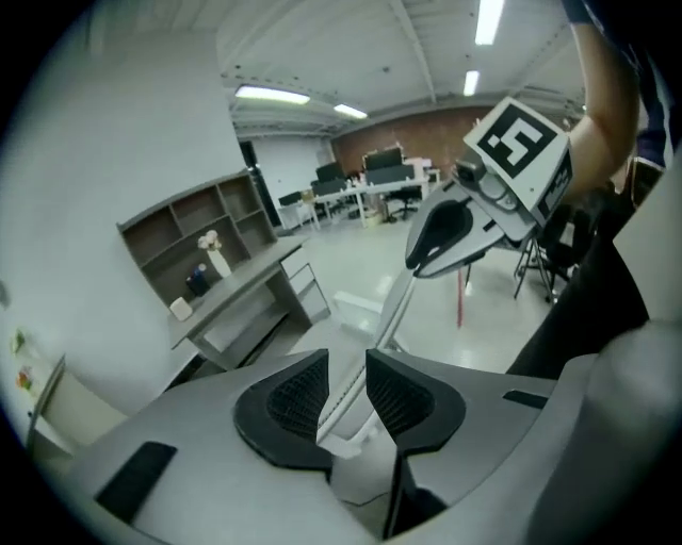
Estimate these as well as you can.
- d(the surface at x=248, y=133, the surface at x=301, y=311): 4.1 m
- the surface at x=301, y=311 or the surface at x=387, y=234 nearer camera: the surface at x=301, y=311
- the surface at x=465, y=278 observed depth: 1.3 m
